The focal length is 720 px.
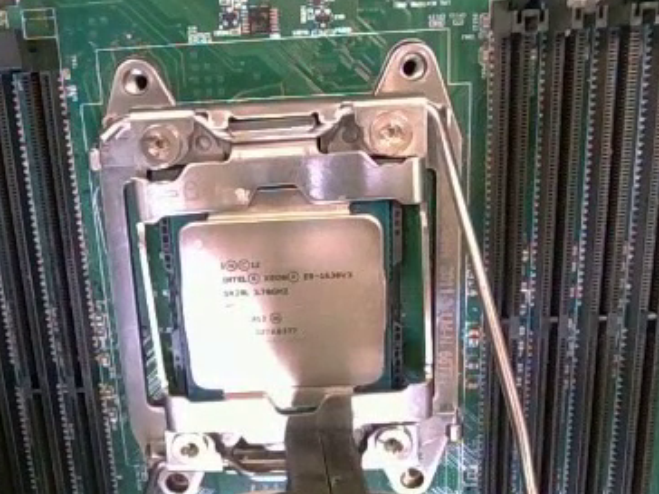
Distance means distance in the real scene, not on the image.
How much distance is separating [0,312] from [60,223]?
0.026 metres

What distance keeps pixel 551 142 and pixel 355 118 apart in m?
0.040

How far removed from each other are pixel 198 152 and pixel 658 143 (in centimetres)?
9.2

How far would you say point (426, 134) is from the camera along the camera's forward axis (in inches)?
5.65

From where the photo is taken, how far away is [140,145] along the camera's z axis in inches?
5.55

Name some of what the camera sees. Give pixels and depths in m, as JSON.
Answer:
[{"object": "cpu", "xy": [281, 294], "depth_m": 0.152}]

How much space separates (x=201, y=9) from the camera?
141mm

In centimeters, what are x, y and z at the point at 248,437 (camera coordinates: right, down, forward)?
(-1.9, 4.3, 16.1)

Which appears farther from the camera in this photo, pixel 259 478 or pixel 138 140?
pixel 259 478

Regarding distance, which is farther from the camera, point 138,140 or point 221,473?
point 221,473

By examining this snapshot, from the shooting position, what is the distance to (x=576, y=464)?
6.62 inches

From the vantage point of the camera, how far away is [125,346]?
0.519 feet

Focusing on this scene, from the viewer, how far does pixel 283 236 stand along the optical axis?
0.489 feet

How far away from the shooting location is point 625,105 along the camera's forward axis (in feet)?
0.479

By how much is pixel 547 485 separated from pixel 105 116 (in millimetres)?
130

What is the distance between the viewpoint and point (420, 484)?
167mm

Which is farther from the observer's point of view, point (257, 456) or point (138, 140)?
point (257, 456)

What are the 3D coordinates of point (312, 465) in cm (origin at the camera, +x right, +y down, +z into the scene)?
(-0.3, 4.1, 13.1)
